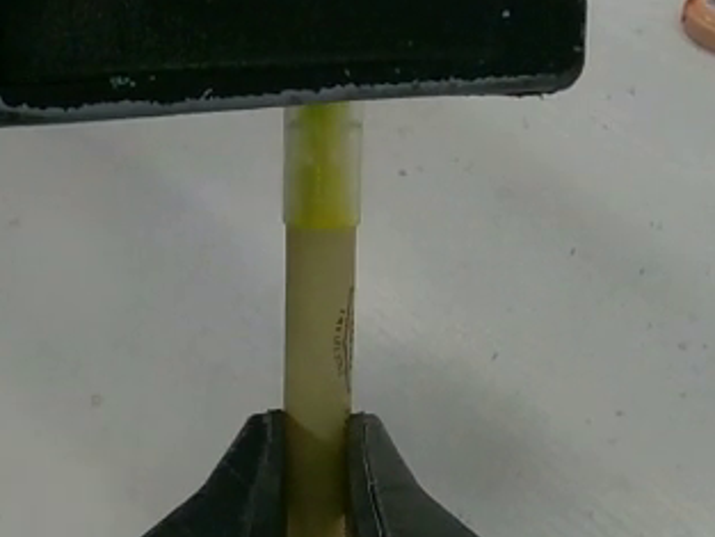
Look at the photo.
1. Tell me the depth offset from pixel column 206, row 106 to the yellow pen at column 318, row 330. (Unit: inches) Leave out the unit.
1.6
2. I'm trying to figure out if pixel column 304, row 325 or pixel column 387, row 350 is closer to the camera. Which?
pixel column 304, row 325
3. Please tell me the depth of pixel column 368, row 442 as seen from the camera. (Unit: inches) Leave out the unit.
5.1
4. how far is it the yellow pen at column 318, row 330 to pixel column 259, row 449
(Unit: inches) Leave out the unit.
0.8
